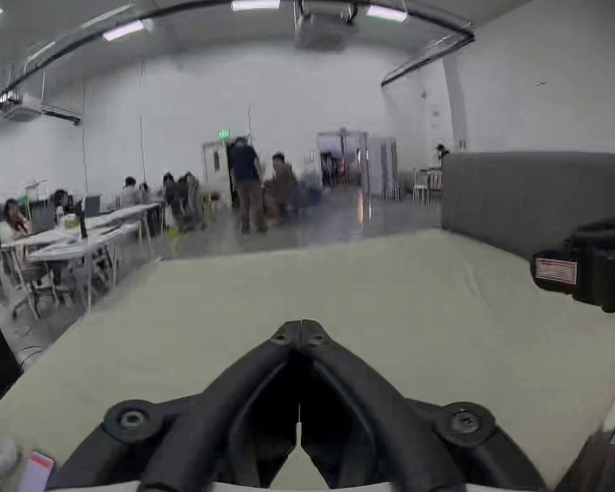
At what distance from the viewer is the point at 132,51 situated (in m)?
4.036

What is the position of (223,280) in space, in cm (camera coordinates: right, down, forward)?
(-38.3, 16.5, 105.2)

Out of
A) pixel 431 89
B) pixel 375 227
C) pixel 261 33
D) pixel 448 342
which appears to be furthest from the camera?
pixel 431 89

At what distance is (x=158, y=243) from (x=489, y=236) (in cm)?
451.5

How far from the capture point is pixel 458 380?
1.371 feet

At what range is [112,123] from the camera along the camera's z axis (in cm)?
516.4

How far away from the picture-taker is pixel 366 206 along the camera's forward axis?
5.776 meters

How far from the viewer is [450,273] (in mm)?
911

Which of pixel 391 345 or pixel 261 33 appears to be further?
pixel 261 33

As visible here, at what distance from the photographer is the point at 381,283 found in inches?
36.14

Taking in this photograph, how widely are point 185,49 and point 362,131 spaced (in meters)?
6.319

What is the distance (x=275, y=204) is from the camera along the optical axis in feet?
13.846

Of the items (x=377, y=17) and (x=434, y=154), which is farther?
(x=434, y=154)

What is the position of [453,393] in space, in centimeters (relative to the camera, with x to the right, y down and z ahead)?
(30.7, 32.1, 39.1)

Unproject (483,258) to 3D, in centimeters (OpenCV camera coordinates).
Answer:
(85.5, 8.7, 97.5)

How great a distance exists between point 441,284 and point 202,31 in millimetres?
7712

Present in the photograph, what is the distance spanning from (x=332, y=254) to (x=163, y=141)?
22.983ft

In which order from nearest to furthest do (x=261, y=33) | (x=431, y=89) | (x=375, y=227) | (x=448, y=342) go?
(x=448, y=342) < (x=375, y=227) < (x=261, y=33) < (x=431, y=89)

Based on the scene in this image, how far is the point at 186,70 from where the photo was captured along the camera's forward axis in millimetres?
5244

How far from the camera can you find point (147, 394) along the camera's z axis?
0.415m

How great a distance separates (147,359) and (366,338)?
609 mm

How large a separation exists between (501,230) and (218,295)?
4.583ft
